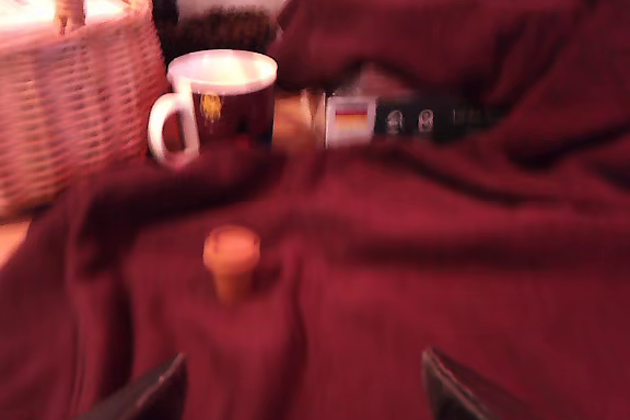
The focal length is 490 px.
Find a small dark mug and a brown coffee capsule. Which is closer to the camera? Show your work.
Small dark mug: pixel (217, 101), depth ≈ 35.1 cm
Brown coffee capsule: pixel (229, 260), depth ≈ 26.0 cm
Compare the depths: 26.0 < 35.1
Closer to the camera: brown coffee capsule
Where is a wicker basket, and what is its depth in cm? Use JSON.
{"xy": [35, 113], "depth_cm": 31.1}
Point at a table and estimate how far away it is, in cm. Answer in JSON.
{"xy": [391, 277], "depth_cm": 29.9}
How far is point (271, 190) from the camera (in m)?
0.378
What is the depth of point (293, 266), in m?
0.303
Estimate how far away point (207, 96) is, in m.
0.350
